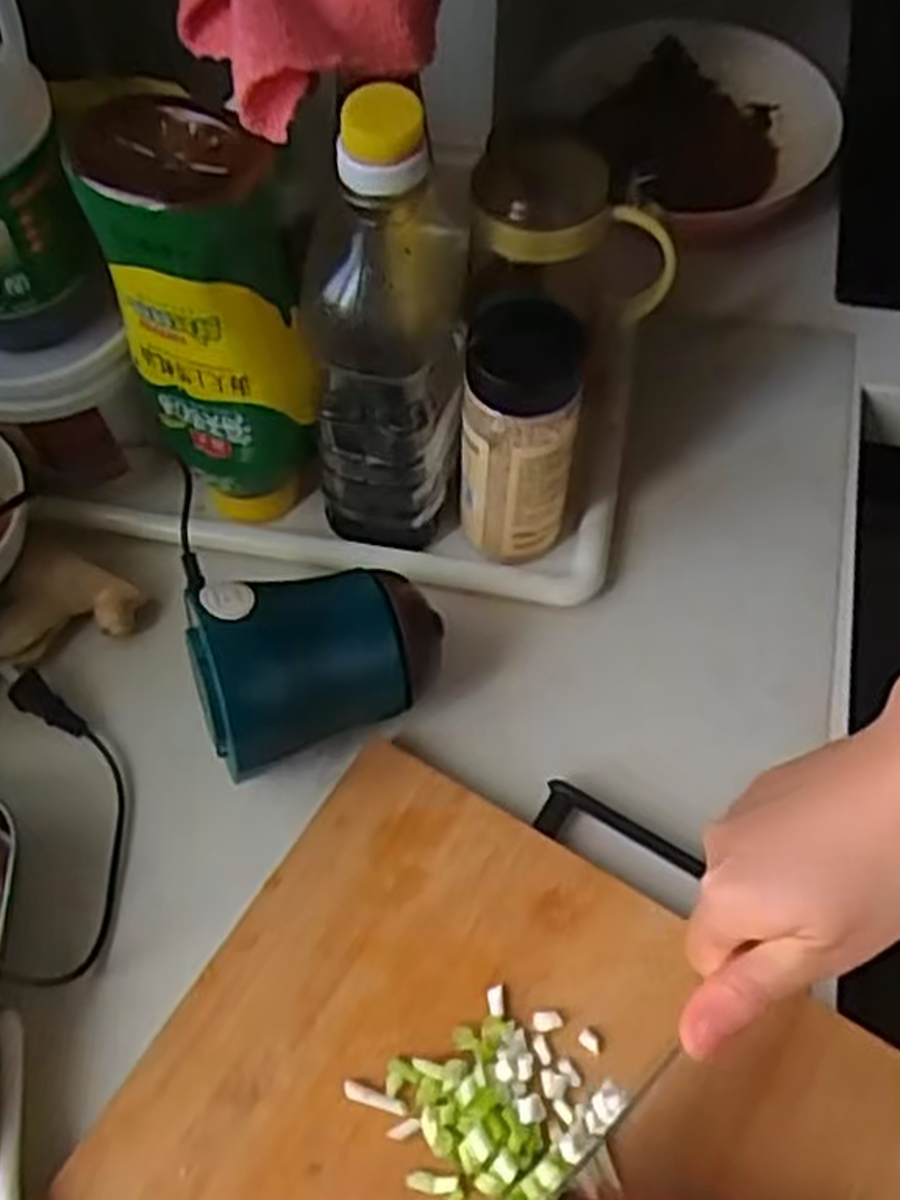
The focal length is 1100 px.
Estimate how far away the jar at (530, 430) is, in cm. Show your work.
Endpoints: (529, 297), (513, 563)
Real span ≈ 13.8 cm
Span in the image = √((529 − 513)² + (563 − 297)²) = 266 px
Distance = focal length × real span / span in the image = 1100 × 13.8 / 266 = 57.1 cm
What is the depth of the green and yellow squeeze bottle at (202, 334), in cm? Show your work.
Endpoints: (138, 93), (284, 514)
Real span ≈ 22.3 cm
Span in the image = √((284 − 138)² + (514 − 93)²) = 446 px
Distance = focal length × real span / span in the image = 1100 × 22.3 / 446 = 55.0 cm
